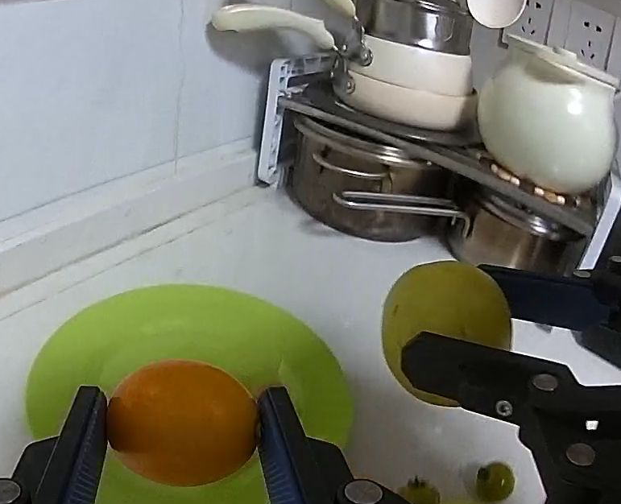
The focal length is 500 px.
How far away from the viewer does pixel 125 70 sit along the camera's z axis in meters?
0.407

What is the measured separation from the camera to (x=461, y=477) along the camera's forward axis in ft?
1.040

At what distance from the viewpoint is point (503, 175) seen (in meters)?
0.465

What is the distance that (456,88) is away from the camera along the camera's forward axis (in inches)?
19.88

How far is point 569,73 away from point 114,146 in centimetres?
43.2

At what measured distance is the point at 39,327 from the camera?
35.2 cm

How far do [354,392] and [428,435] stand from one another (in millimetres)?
67

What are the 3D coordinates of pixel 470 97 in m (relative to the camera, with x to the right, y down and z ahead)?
(0.187, -0.169, 0.519)

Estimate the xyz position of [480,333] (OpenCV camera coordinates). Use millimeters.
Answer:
(58, 26, 159)

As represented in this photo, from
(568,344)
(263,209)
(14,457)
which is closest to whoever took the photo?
(14,457)

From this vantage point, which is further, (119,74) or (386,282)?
(386,282)

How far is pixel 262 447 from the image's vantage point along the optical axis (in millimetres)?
110

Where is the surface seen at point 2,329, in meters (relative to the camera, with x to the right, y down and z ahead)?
(-0.246, 0.063, 0.340)

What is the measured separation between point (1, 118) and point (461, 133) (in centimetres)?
45.7

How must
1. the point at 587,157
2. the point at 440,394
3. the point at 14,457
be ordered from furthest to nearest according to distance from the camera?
the point at 587,157 → the point at 14,457 → the point at 440,394

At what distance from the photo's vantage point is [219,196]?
58.0 cm

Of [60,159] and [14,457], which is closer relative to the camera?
[14,457]

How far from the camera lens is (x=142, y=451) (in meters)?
0.100

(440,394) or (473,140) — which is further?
(473,140)

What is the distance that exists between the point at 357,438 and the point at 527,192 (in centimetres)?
28.4

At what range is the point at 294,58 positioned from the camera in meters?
0.554

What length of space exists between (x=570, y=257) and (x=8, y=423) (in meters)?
0.573

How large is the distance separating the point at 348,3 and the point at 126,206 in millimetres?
312
